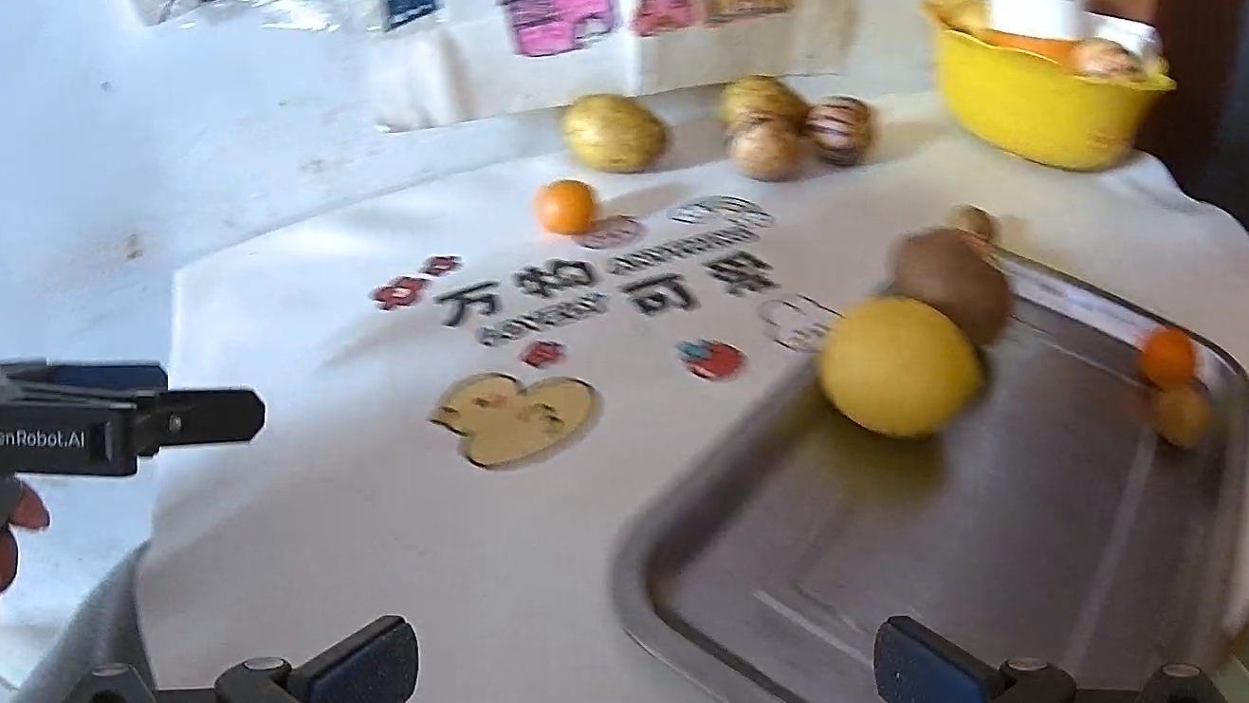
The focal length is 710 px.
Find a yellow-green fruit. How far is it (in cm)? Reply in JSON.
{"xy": [898, 365], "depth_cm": 24.8}
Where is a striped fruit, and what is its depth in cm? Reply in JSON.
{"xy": [839, 125], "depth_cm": 42.7}
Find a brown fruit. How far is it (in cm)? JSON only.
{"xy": [940, 267], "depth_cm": 29.0}
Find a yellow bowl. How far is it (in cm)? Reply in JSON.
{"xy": [1024, 103], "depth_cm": 41.0}
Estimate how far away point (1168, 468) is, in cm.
25.0
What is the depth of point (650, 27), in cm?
43.0
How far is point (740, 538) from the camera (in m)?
0.251
